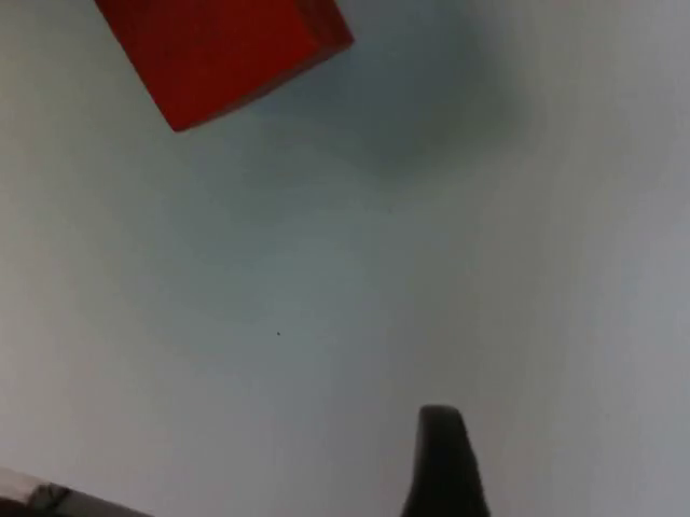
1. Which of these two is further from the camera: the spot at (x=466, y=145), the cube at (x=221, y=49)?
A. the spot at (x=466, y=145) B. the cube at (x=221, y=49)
A.
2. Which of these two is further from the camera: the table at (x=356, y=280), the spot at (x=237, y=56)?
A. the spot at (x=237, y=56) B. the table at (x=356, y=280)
B.
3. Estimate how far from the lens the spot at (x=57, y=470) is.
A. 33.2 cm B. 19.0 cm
A.
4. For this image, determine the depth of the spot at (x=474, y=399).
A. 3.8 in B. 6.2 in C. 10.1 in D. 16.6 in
C.
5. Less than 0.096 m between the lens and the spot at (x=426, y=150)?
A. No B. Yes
A.
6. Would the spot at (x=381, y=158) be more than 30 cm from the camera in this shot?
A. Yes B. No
B.
